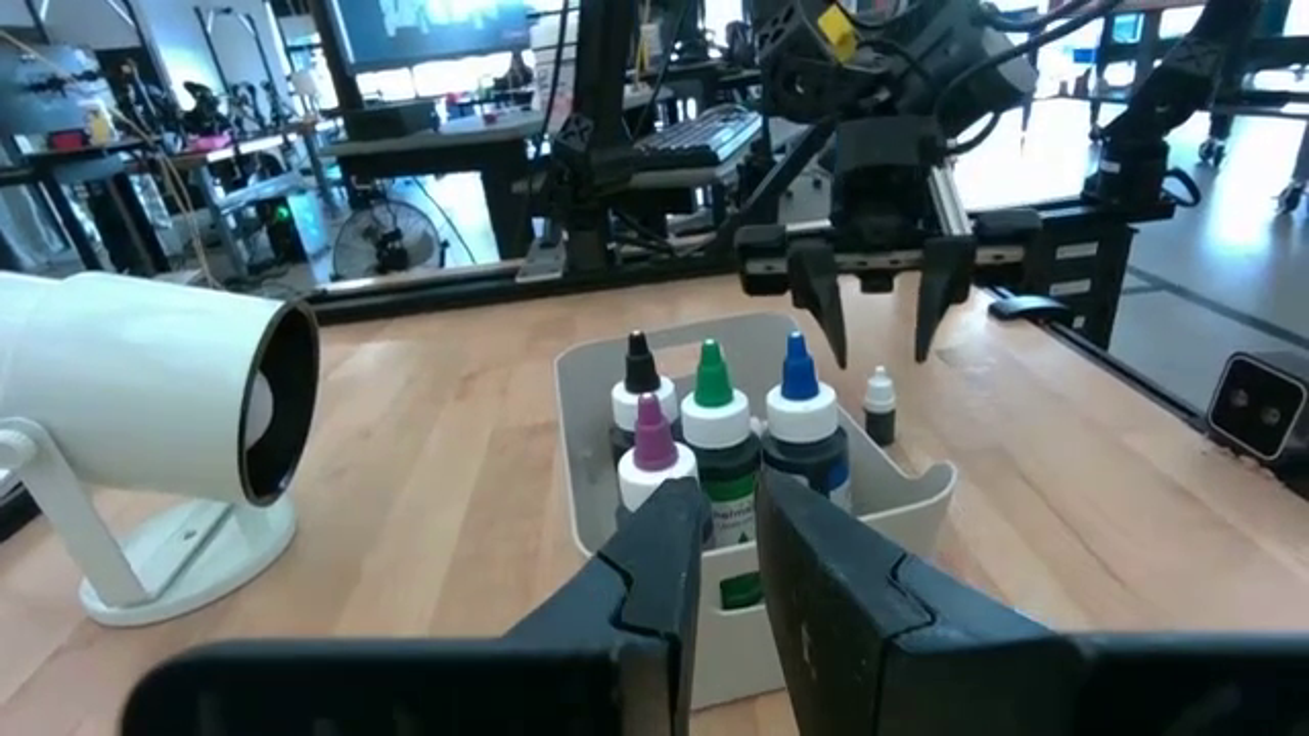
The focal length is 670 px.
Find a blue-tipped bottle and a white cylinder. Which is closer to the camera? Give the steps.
Blue-tipped bottle: pixel (806, 442), depth: about 26.1 cm
White cylinder: pixel (133, 354), depth: about 28.9 cm
Comparison: 26.1 < 28.9
Answer: blue-tipped bottle
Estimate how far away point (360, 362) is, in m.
0.620
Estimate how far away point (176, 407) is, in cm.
28.9
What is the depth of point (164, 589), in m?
0.336
